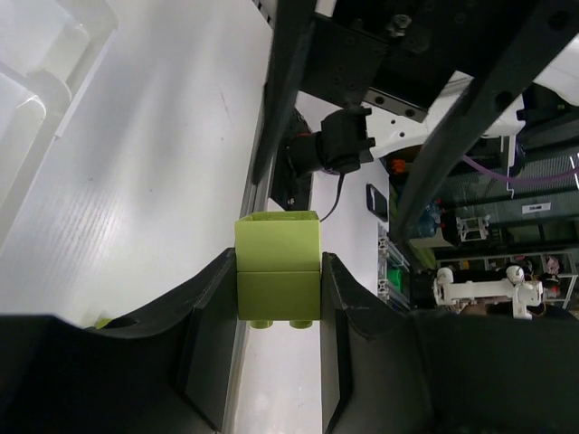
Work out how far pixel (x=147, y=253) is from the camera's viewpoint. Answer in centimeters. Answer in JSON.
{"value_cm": 34.7}
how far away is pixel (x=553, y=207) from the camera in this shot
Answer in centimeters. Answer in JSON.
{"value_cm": 438.8}
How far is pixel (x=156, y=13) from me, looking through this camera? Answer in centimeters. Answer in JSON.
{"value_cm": 39.7}
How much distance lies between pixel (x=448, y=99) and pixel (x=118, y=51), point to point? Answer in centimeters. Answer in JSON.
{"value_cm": 39.4}
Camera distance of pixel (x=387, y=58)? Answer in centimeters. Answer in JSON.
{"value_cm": 19.4}
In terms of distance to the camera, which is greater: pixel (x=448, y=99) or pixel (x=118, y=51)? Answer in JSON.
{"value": "pixel (x=448, y=99)"}
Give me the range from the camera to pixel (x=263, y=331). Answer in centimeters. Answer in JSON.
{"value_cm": 48.0}
